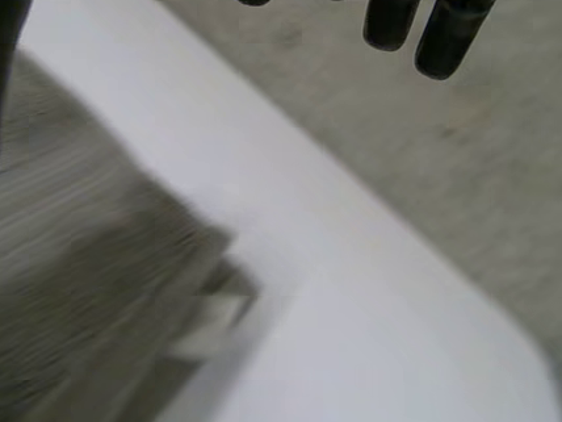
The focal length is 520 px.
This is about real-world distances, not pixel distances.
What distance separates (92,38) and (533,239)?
488mm

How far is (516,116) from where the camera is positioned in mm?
540

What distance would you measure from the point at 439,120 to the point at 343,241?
7.40 inches

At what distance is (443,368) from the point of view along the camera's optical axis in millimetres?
421

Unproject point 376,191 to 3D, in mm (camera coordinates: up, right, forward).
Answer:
(23, 108, 607)

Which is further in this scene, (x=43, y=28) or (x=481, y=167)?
(x=481, y=167)

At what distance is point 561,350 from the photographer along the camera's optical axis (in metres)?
0.600

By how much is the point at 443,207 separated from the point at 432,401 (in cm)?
26.4

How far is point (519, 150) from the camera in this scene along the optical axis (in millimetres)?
550

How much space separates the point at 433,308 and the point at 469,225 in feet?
0.456

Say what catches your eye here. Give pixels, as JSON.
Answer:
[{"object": "white tag", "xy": [214, 328]}]

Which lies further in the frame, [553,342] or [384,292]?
[553,342]

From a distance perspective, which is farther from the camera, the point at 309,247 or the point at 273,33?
the point at 273,33

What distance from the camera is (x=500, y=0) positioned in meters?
0.512

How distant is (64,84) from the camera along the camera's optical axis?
0.359m

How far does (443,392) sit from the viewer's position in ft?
1.298

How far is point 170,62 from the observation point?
0.503 metres

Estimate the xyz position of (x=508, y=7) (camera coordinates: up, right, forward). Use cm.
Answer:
(19.8, 22.1, 51.2)
